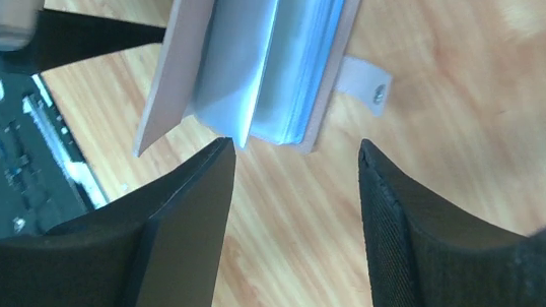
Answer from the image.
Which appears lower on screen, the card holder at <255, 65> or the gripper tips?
the gripper tips

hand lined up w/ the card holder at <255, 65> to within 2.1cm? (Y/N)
N

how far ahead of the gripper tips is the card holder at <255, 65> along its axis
0.079m

